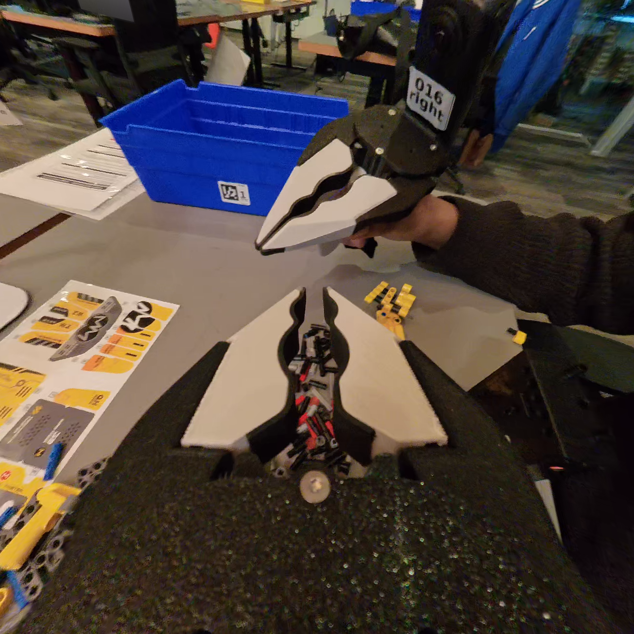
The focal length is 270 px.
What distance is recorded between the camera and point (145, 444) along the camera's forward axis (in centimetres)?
6.3

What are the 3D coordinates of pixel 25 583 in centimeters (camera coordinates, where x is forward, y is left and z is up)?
(14.9, 16.3, -14.9)

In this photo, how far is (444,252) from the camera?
29.8 cm

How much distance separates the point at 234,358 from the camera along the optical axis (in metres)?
0.088

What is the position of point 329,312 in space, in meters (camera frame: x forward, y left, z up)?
(0.127, -0.006, 0.002)

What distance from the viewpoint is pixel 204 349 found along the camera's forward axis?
25.3 centimetres

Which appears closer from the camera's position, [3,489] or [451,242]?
[3,489]

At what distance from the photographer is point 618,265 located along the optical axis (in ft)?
0.866

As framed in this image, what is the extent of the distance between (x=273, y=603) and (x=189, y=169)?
0.414 metres

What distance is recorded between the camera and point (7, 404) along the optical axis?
0.210 m

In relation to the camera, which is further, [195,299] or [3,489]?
[195,299]

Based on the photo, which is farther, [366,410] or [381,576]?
[366,410]

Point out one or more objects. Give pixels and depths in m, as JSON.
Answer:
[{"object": "blue bin", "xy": [223, 147], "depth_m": 0.313}, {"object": "black box", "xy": [548, 394], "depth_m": 0.134}, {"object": "small yellow assembly", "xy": [391, 305], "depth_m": 0.277}]

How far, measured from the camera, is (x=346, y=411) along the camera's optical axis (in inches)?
2.80

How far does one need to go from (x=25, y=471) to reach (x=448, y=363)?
346mm

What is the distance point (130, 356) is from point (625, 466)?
46.0 cm

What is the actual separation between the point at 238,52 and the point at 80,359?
124.09 inches

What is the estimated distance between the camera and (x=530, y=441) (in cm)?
13.6
